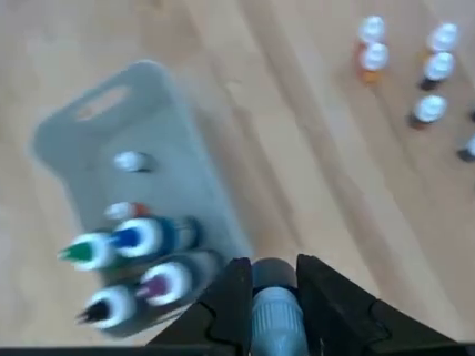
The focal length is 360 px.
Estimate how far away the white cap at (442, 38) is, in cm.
25.7
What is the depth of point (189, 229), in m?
0.315
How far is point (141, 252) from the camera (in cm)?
25.1
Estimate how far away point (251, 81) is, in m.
0.341
